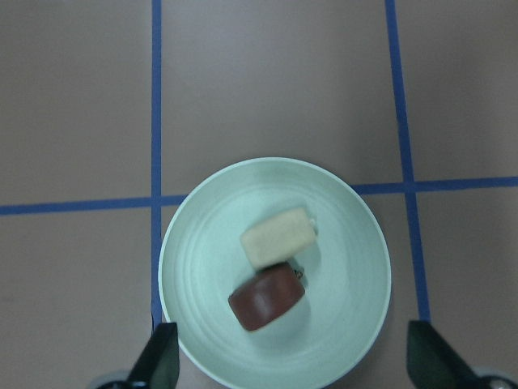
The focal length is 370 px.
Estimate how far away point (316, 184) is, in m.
0.341
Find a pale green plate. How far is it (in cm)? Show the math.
Location: (304, 350)
Opposite edges: (159, 273), (390, 273)
Span in pixels = 390 - 159 = 231 px
True span ≈ 19.9 cm
Distance = focal length · true span / span in pixels = 370 · 19.9 / 231 = 31.9 cm
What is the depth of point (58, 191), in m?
0.369
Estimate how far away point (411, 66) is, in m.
0.367
